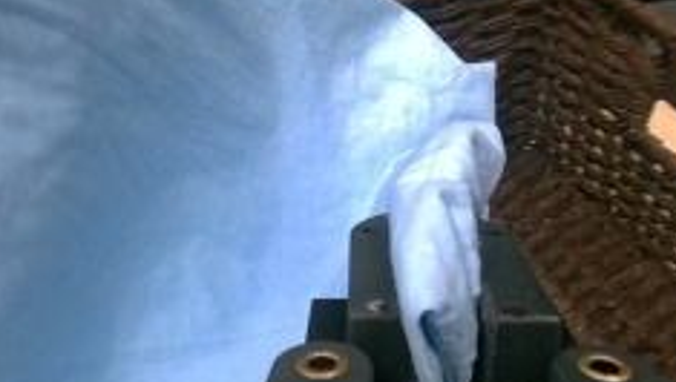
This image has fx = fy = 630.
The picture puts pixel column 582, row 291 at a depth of 11.9 inches.
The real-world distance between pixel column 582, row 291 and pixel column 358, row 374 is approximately 10.5 inches.
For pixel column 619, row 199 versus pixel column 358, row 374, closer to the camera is pixel column 358, row 374.
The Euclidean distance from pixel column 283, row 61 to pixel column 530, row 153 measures 9.5 inches.
